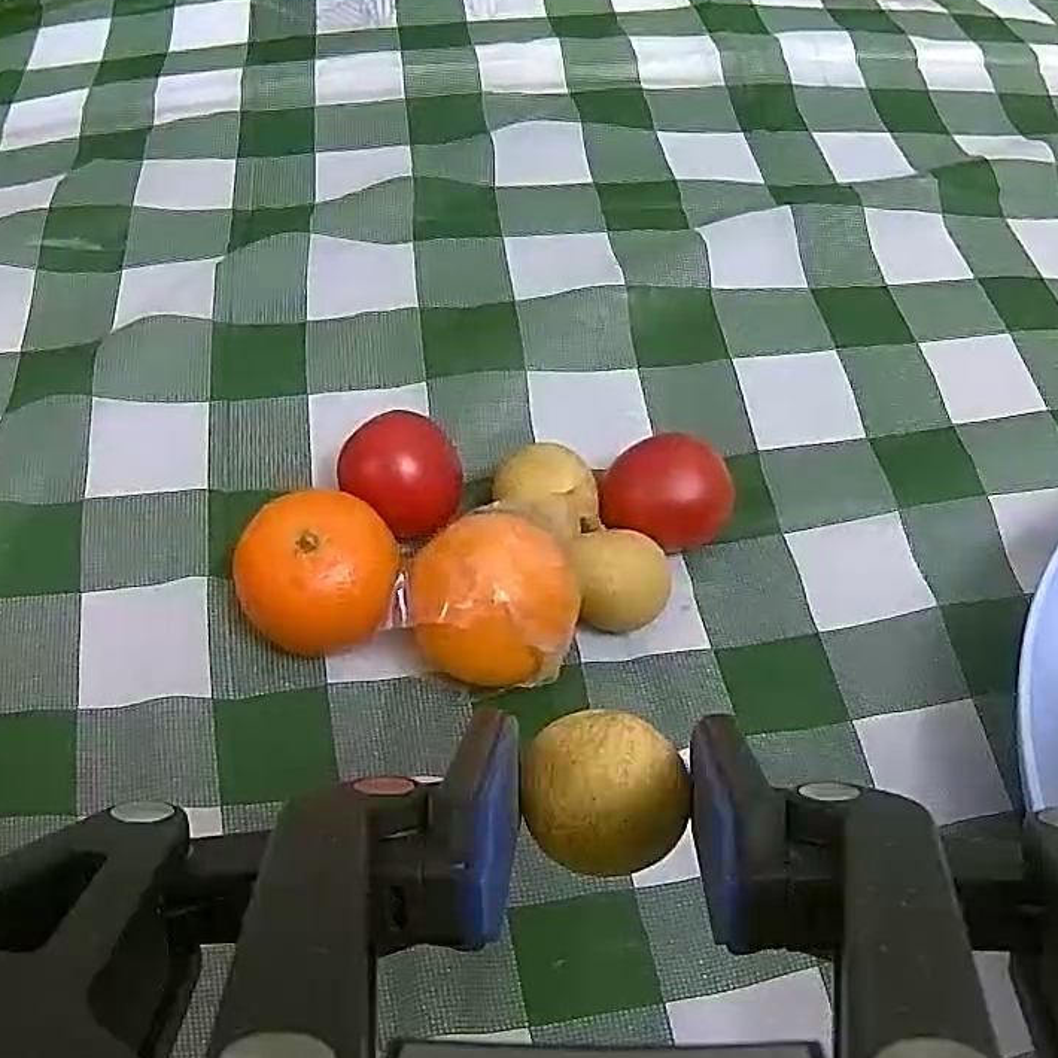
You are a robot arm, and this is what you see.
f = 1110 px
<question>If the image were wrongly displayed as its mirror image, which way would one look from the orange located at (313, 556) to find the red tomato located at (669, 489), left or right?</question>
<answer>Left.</answer>
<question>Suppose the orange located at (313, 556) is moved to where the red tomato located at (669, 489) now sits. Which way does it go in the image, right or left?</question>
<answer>Right.</answer>
